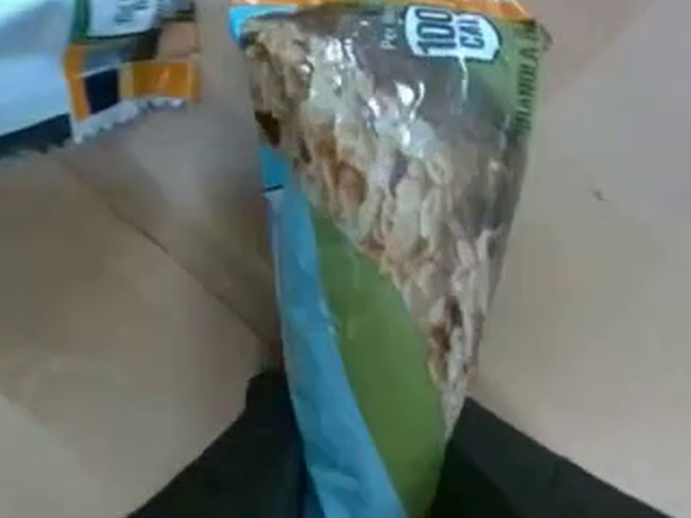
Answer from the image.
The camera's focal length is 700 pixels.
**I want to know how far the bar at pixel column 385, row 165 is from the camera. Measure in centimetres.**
7.6 centimetres

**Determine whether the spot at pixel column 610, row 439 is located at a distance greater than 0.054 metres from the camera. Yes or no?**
yes

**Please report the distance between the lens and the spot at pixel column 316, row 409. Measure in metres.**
0.079 metres

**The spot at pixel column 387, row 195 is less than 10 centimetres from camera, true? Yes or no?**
yes

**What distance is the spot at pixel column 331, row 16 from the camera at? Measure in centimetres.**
7.9 centimetres

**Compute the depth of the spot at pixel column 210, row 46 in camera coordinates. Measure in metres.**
0.095 metres

